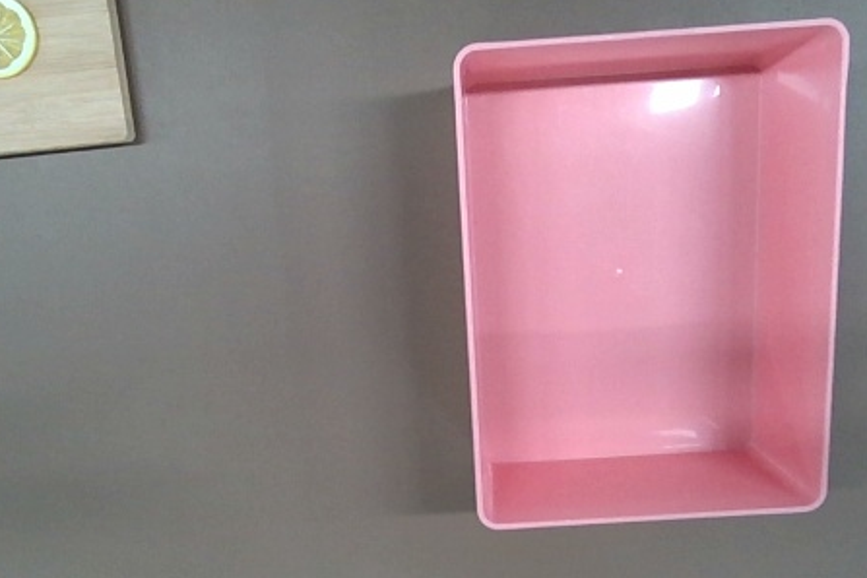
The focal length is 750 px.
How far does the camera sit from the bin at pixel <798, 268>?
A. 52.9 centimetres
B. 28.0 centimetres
A.
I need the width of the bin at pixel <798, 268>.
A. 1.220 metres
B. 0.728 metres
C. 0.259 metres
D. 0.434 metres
C.
